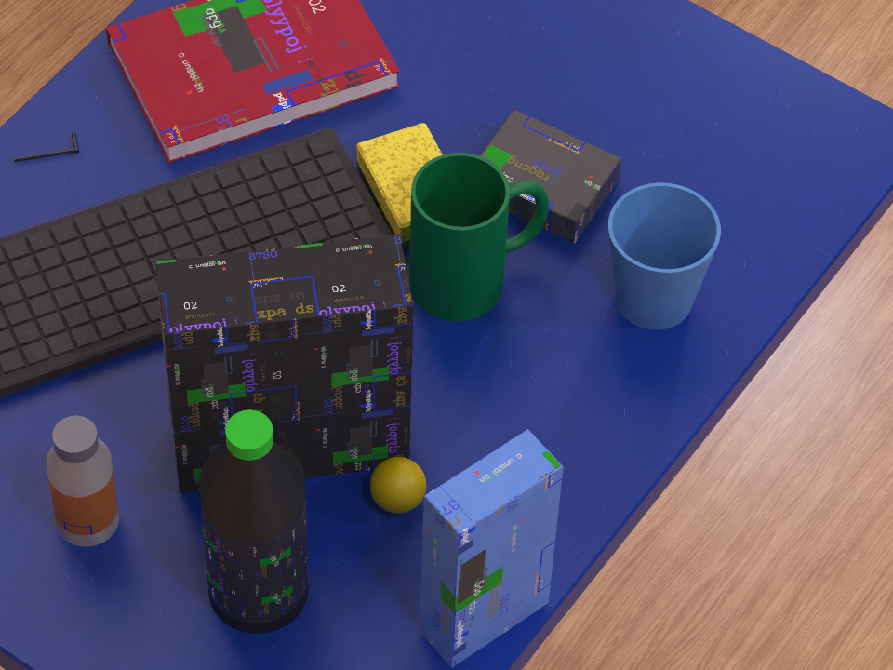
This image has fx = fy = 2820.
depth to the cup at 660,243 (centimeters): 210
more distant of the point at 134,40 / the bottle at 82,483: point at 134,40
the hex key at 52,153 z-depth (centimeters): 217
